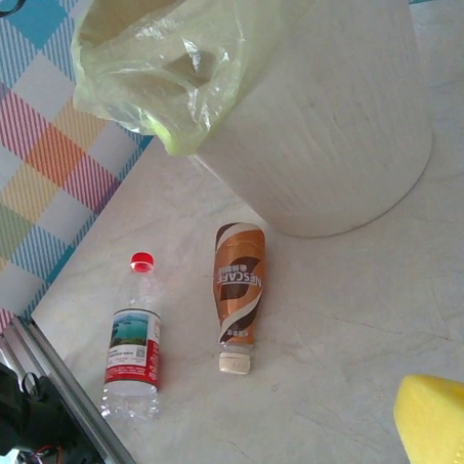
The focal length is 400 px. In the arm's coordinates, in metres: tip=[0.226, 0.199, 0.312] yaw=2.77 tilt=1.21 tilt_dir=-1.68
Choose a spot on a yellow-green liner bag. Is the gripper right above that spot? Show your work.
Yellow-green liner bag: at (161, 72)
Where the gripper would land: below the image
Gap right in the image ≈ -0.040 m
Gap up in the image ≈ 0.228 m
Image right, in the arm's axes = (cos(yaw), sin(yaw)) = (cos(2.77), sin(2.77)) = (-0.932, 0.363)
Image up, in the arm's axes = (-sin(yaw), cos(yaw)) = (-0.363, -0.932)
Move = gap right * image right + gap up * image up = -0.040 * (-0.932, 0.363) + 0.228 * (-0.363, -0.932) = (-0.045, -0.227) m
New position = tip + move = (0.226, 0.199) + (-0.045, -0.227) = (0.181, -0.028) m
Length of the move = sqrt((-0.045)^2 + (-0.227)^2) = 0.231 m
Lined up (within 0.02 m)? 0.231 >= 0.02, so no
